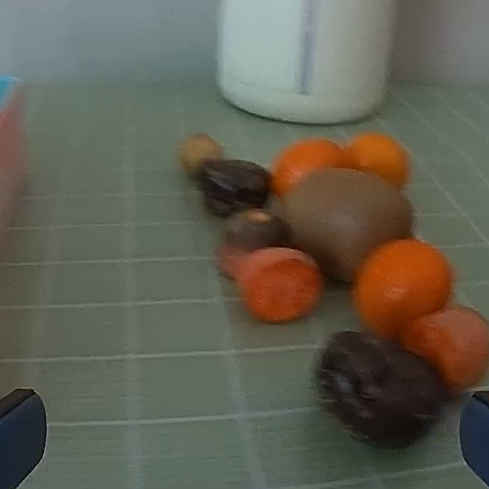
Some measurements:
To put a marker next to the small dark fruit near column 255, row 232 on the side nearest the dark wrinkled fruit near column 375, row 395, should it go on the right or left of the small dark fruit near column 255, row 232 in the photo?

right

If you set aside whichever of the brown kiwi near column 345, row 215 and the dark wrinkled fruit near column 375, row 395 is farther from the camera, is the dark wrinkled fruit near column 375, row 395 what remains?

yes

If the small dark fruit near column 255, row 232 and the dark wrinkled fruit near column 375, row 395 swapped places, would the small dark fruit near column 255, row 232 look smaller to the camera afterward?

no

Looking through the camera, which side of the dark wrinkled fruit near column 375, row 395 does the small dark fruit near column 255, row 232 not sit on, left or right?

right

